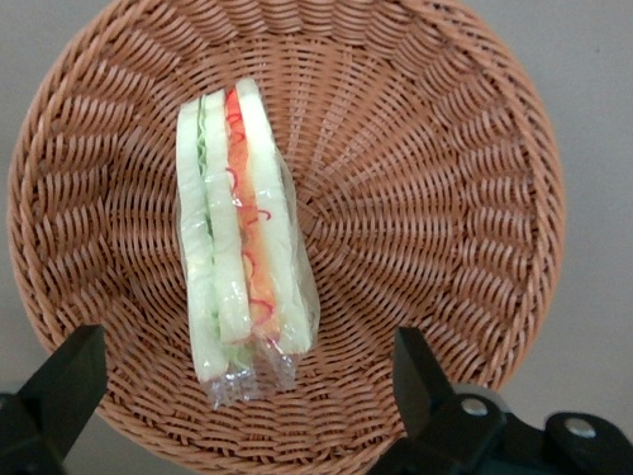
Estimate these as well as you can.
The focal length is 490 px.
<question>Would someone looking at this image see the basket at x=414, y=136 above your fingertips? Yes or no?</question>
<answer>Yes.</answer>
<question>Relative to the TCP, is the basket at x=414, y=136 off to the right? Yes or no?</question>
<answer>Yes</answer>
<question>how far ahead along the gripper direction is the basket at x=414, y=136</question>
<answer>About 5.4 inches, forward only.</answer>
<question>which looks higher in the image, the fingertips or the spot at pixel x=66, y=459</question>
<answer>In the image, the fingertips appear higher than the spot at pixel x=66, y=459.</answer>
